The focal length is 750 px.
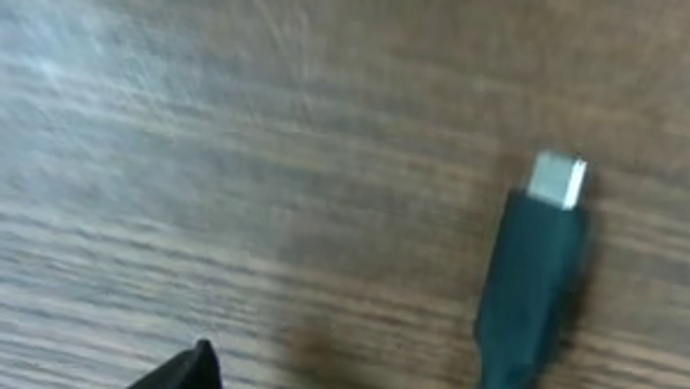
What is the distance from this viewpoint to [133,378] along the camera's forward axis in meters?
0.120

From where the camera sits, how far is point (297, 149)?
0.114m

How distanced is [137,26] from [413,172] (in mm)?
46

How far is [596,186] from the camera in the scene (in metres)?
0.108

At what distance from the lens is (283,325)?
4.59 inches

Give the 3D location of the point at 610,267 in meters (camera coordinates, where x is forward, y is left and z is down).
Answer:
(0.109, -0.040, 0.011)

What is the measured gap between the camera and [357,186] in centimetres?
11.3

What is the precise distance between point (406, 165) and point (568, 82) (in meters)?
0.027

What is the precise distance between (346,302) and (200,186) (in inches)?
1.08

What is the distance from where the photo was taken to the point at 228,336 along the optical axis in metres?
0.118

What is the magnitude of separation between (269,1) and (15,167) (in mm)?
45

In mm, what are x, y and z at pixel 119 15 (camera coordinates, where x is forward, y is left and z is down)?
(115, 33, -27)

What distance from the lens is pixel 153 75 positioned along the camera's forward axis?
115 mm

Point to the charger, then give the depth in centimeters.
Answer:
[526,306], 10.9 centimeters

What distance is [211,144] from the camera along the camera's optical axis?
0.115 m
